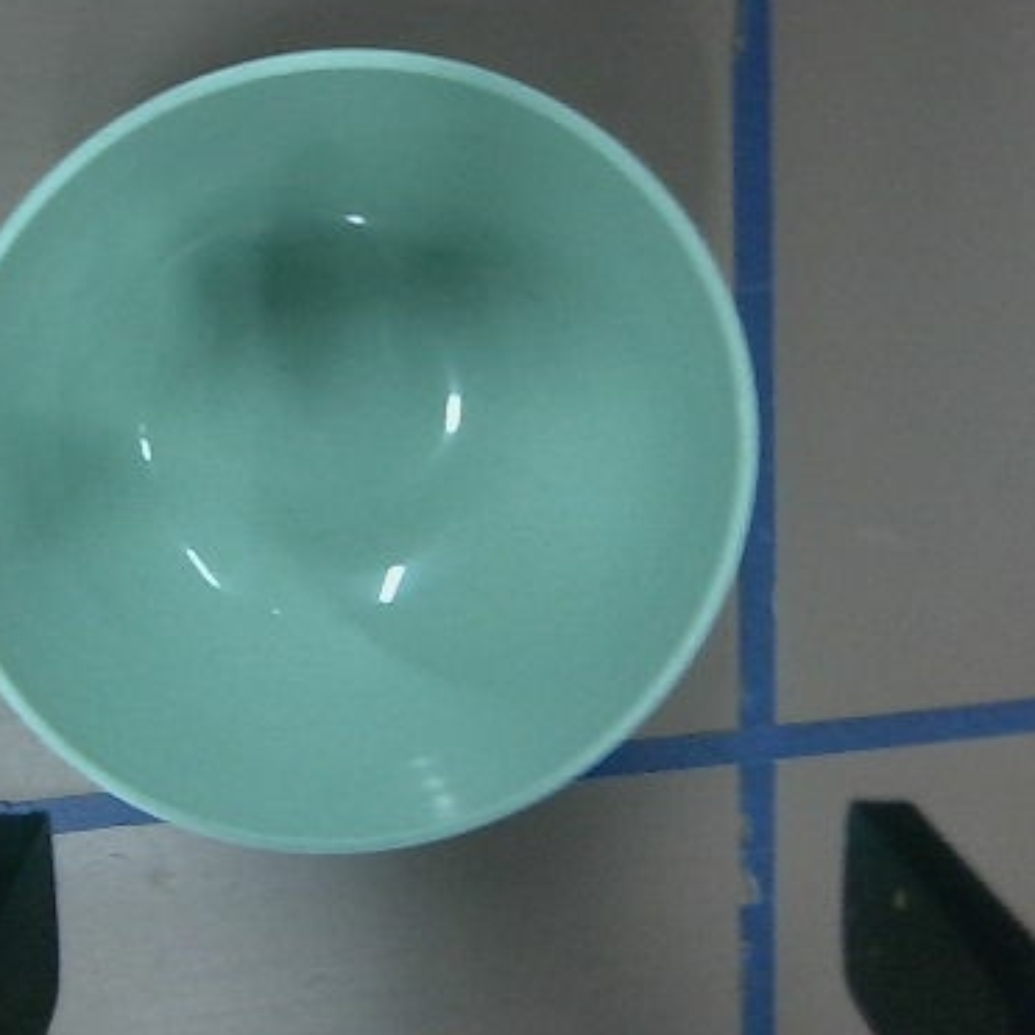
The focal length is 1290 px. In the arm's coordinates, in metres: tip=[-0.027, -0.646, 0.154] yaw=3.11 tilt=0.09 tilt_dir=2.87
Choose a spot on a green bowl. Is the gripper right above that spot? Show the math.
Green bowl: pixel (341, 417)
Going straight down, the gripper lands at: (342, 529)
Gap right in the picture ≈ 0.000 m
Gap up in the picture ≈ 0.027 m
Picture right, in the arm's axes = (cos(yaw), sin(yaw)) = (cos(3.11), sin(3.11)) = (-1.000, 0.032)
Picture up, in the arm's axes = (-sin(yaw), cos(yaw)) = (-0.032, -1.000)
Move = gap right × picture right + gap up × picture up = 0.000 × (-1.000, 0.032) + 0.027 × (-0.032, -1.000) = (-0.001, -0.027) m
Target = tip + move = (-0.027, -0.646) + (-0.001, -0.027) = (-0.028, -0.673) m
Length of the move = √((-0.001)² + (-0.027)²) = 0.027 m
Lined up (within 0.02 m)? 0.027 ≥ 0.02, so no
